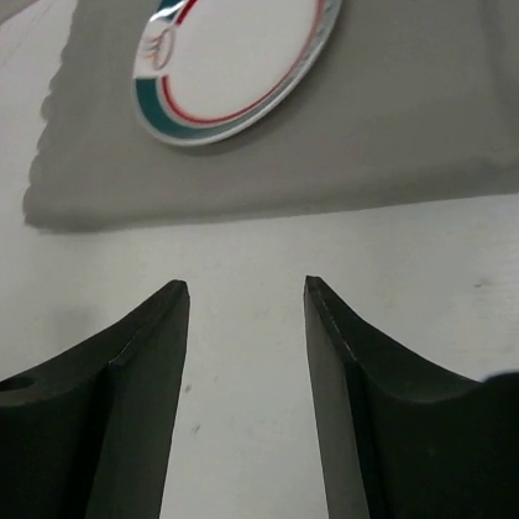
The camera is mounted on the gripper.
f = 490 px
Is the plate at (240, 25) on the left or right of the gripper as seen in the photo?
For the plate, it's left.
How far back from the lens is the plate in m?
It's about 0.386 m away.
